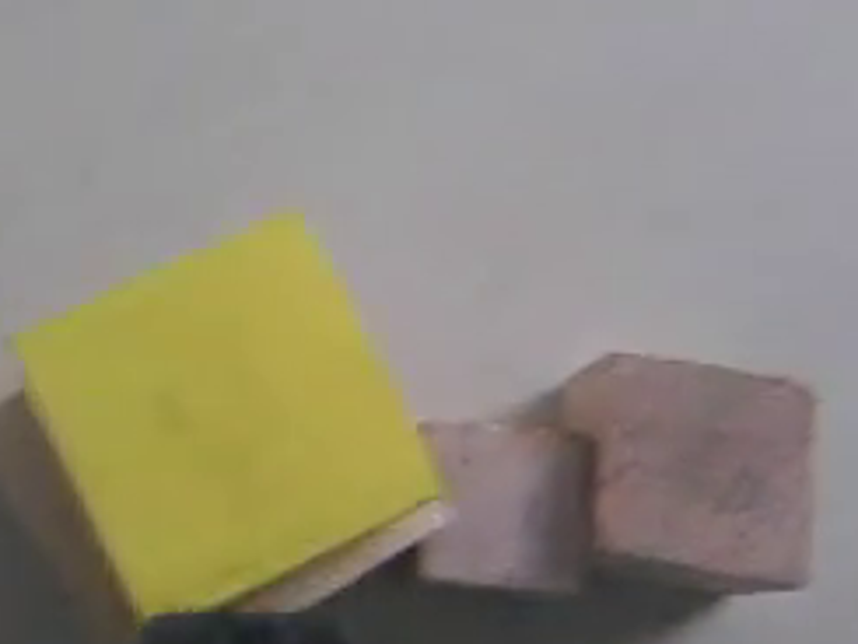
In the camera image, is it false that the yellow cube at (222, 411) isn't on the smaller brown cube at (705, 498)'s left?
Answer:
yes
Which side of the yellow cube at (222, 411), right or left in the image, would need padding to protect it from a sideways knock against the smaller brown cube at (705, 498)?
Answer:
right
